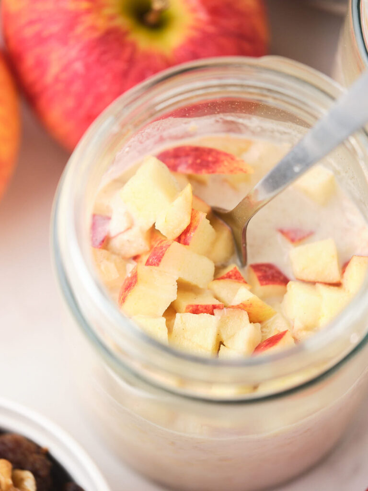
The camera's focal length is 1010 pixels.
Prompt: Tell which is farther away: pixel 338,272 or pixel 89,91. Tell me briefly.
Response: Pixel 89,91 is deeper.

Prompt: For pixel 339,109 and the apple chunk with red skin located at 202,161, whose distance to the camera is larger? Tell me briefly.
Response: Farther: the apple chunk with red skin located at 202,161

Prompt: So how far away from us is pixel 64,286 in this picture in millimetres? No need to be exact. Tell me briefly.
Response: It's about 251 mm away.

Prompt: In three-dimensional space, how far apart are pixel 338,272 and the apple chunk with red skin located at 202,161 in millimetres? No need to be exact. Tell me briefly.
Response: It comes to 50 mm.

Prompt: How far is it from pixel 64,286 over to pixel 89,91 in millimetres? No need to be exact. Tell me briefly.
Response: Approximately 86 mm.

